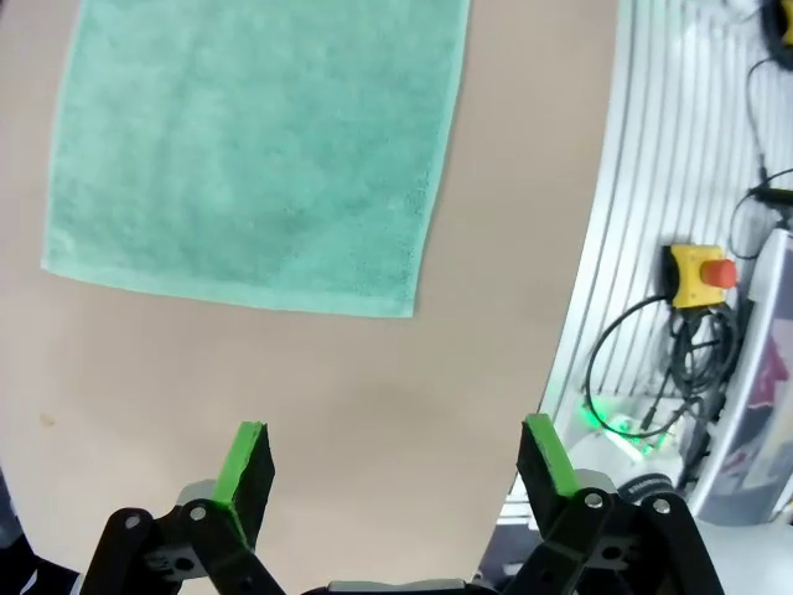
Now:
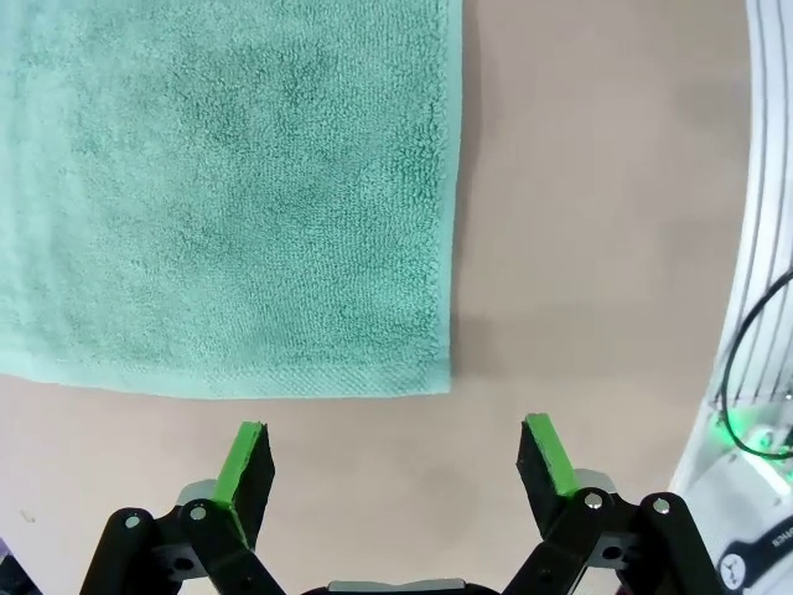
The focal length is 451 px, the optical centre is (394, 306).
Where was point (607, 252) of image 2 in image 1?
[501, 253]
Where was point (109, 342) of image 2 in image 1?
[208, 267]
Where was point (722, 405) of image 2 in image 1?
[587, 394]
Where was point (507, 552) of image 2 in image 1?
[433, 443]
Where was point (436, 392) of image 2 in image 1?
[405, 316]
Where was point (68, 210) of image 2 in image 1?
[204, 179]
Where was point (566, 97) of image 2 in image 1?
[491, 175]
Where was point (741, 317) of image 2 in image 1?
[602, 328]
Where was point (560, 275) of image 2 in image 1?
[476, 262]
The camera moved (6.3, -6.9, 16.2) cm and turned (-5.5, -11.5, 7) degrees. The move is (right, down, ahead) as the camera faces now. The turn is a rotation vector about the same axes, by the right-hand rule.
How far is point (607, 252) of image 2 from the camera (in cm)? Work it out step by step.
Match in image 1: (501, 253)
Lens distortion: too large to triangulate
Depth ≈ 17.2 cm
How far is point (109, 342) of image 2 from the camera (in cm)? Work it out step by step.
Match in image 1: (208, 267)
Lens distortion: too large to triangulate
Depth ≈ 19.9 cm
